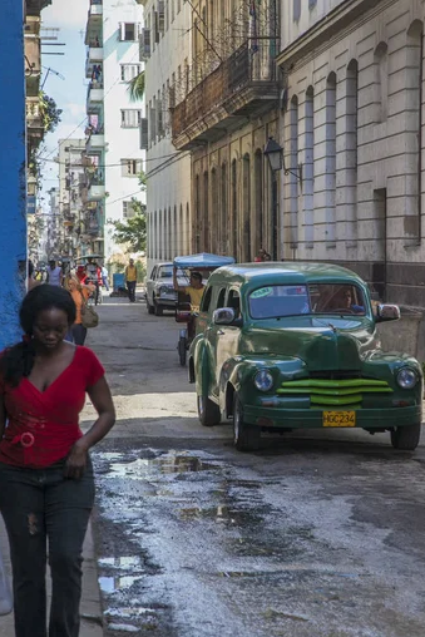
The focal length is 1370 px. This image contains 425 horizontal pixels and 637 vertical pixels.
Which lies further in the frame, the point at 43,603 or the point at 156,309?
the point at 156,309

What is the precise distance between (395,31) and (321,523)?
15.0m

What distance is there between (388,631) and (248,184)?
33.1 metres

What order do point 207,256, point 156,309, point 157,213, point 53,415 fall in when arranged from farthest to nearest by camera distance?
point 157,213
point 156,309
point 207,256
point 53,415

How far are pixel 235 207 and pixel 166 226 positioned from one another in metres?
19.9

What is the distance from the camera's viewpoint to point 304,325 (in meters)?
12.9

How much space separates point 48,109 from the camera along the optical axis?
5263 cm

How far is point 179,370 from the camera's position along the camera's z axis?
20.5m

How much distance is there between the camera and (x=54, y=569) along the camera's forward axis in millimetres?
5354

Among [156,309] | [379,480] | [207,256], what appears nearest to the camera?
[379,480]

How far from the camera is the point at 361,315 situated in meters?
13.3

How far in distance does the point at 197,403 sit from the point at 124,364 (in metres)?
6.60

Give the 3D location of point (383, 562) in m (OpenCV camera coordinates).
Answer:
(0.97, 1.38, 7.76)

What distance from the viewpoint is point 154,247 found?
220 feet

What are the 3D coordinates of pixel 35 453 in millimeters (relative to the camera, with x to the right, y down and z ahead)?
(-684, 521, 5299)

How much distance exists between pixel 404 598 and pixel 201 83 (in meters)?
34.2

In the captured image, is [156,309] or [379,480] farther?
[156,309]

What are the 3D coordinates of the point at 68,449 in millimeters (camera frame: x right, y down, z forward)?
(-562, 511, 5338)

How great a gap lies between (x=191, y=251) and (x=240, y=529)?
1702 inches

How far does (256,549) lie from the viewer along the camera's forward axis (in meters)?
8.10

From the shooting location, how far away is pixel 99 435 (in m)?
5.45

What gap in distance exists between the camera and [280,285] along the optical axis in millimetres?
13471

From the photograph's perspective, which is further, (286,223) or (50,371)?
(286,223)
